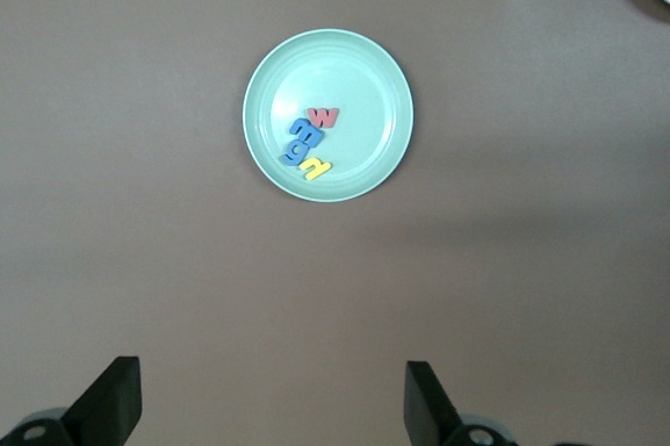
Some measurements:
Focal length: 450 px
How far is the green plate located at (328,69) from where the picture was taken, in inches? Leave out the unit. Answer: 21.1
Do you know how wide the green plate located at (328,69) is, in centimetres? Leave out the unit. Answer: 19.8
